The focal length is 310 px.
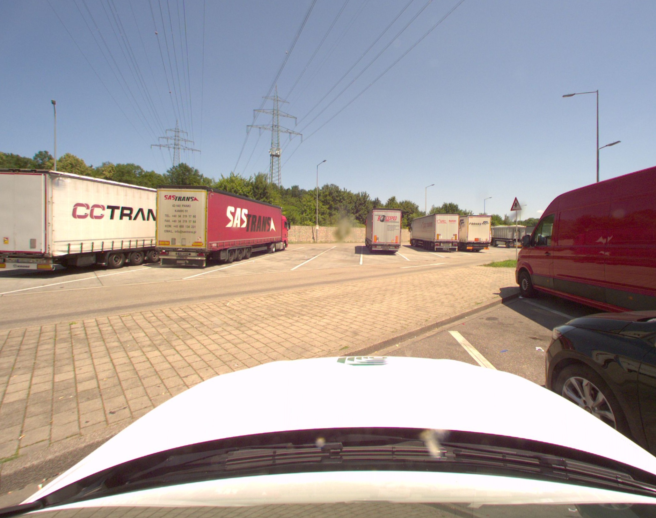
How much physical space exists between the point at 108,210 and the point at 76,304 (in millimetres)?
8461

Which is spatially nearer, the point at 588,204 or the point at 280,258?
the point at 588,204

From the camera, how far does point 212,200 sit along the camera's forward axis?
52.8ft

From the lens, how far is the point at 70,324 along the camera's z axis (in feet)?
17.9

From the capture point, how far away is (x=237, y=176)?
154 feet

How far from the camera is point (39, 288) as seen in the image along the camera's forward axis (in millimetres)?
11091

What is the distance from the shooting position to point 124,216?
50.8ft

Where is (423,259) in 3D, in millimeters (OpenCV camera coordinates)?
(7260, 42, 22786)

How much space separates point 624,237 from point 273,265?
15506 millimetres

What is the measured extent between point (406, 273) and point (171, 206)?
11706mm

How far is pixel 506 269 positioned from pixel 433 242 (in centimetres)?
1983

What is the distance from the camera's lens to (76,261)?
13877mm

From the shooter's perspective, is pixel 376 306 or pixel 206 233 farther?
pixel 206 233

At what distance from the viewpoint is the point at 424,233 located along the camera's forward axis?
36404 mm

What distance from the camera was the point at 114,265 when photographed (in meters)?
15.7

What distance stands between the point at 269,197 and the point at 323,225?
10.2 m

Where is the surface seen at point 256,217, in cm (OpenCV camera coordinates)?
(-492, -291, 2217)

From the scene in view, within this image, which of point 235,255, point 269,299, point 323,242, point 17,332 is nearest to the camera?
point 17,332

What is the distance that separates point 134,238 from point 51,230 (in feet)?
13.6

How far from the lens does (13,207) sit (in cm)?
1259

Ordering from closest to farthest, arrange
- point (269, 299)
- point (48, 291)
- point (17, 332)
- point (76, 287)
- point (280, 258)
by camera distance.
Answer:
point (17, 332) < point (269, 299) < point (48, 291) < point (76, 287) < point (280, 258)

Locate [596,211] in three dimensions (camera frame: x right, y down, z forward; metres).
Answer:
(4.72, -0.81, 4.94)

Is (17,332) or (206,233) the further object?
(206,233)
